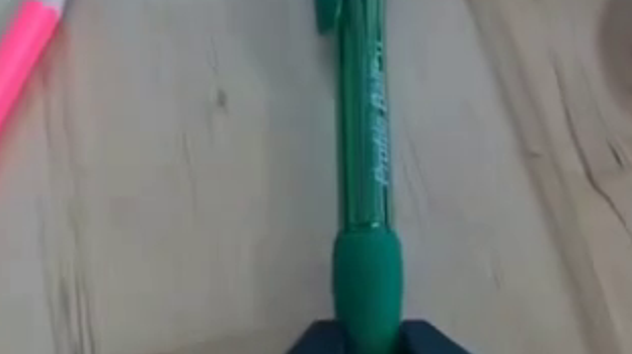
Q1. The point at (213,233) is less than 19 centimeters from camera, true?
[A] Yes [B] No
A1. [A] Yes

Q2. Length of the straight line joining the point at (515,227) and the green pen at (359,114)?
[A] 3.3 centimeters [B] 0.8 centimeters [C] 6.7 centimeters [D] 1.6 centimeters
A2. [A] 3.3 centimeters

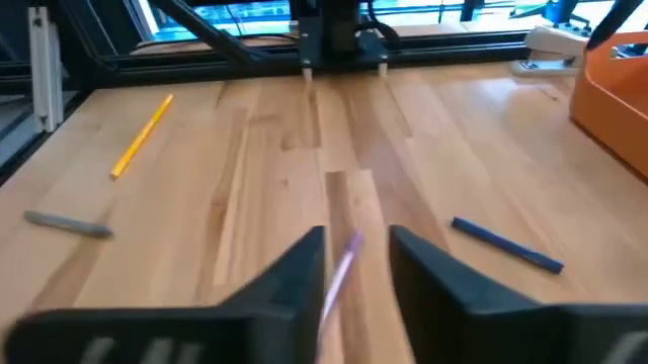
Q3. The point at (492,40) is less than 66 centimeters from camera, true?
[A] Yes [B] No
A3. [A] Yes

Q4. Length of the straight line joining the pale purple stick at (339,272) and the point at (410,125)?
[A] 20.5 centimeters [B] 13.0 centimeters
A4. [A] 20.5 centimeters

